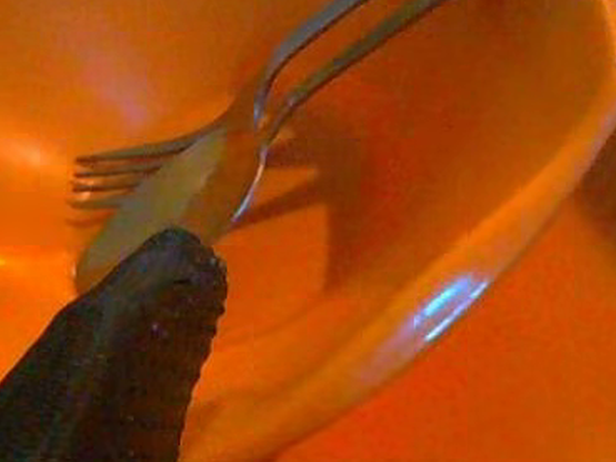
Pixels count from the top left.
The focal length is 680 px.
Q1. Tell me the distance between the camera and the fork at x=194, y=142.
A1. It's 203 mm away.

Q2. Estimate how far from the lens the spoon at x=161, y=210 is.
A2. It's 187 mm away.

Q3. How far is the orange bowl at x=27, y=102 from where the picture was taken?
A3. Estimated at 209 mm.

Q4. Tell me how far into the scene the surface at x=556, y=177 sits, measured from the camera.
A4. 100 mm from the camera.

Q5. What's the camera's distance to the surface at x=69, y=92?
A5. Maybe 210 mm.

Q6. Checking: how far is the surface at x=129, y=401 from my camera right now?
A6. The surface at x=129, y=401 sits about 74 mm away.

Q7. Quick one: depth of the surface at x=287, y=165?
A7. Around 195 mm.

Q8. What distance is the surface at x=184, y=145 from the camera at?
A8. It's 205 mm away.

